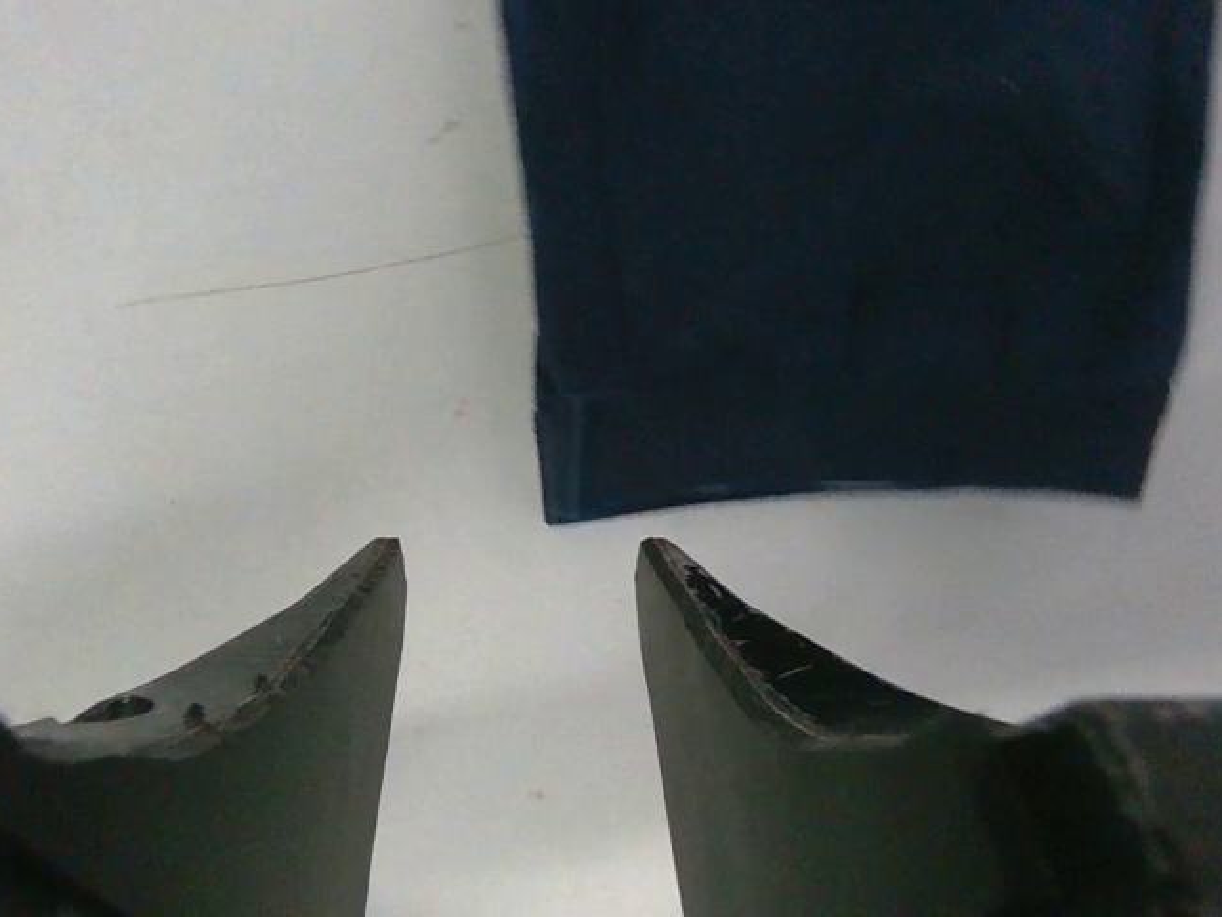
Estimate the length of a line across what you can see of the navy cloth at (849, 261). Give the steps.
Physical size ≈ 17.7 cm
Edge pixels: (535, 261), (1190, 261)
Size in pixels = 1190 - 535 = 655 px
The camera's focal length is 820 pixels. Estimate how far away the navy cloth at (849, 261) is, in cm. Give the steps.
Depth = focal length · physical size / size in pixels = 820 · 17.7 / 655 = 22.2 cm
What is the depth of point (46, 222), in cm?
20.3
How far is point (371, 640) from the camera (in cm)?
11.4
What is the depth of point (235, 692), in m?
0.08
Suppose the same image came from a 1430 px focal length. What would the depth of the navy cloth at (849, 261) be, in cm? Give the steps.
Depth = focal length · physical size / size in pixels = 1430 · 17.7 / 655 = 38.6 cm
